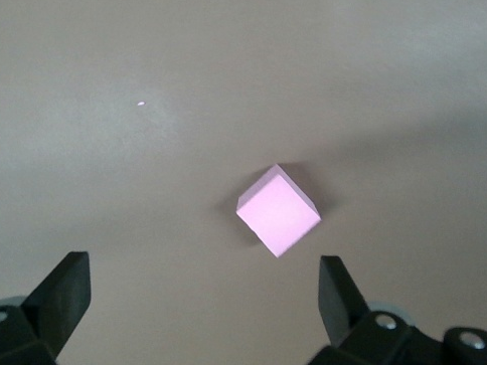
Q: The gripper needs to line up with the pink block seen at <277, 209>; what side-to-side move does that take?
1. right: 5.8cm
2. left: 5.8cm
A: 1
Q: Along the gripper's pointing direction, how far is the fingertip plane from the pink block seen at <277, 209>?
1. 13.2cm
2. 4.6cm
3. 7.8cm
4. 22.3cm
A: 4
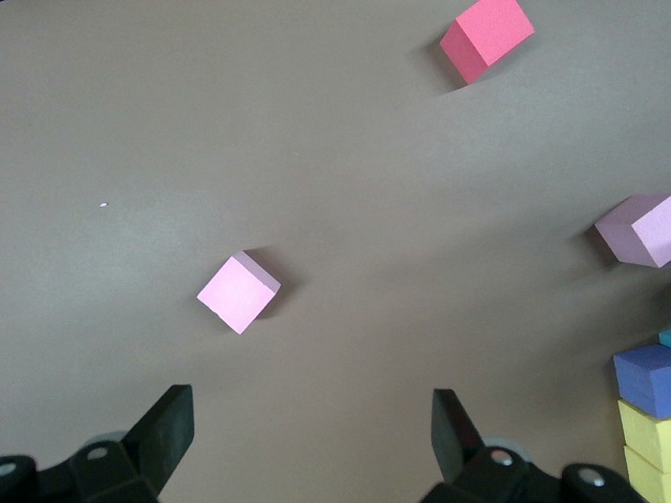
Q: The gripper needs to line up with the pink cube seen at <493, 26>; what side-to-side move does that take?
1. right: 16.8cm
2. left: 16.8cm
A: 1
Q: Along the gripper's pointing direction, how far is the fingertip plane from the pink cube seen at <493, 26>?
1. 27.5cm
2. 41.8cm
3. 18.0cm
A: 1
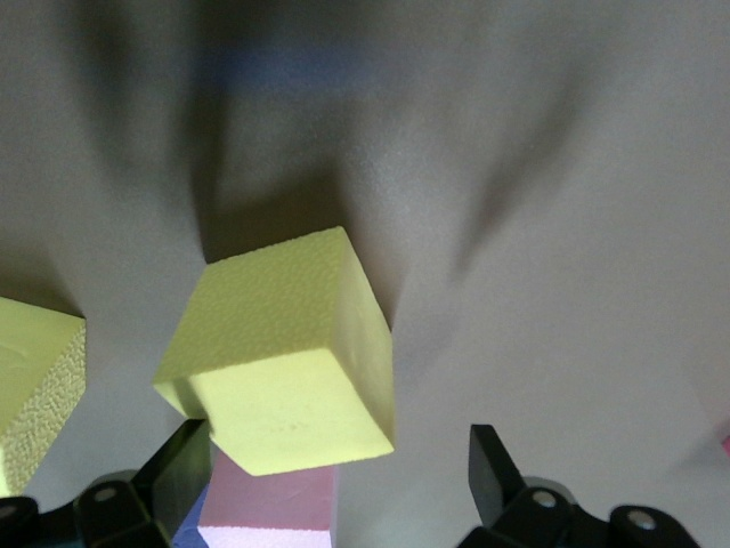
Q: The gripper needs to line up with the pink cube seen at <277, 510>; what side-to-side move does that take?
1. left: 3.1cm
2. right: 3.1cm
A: 1
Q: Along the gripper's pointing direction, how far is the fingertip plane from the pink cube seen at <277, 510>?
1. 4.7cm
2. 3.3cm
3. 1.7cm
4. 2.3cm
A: 2
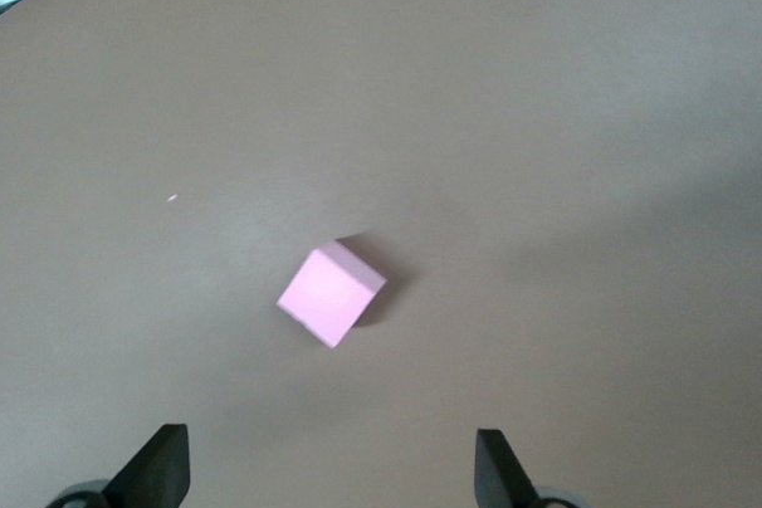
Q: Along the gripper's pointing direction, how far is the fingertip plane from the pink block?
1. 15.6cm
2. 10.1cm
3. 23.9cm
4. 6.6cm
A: 3
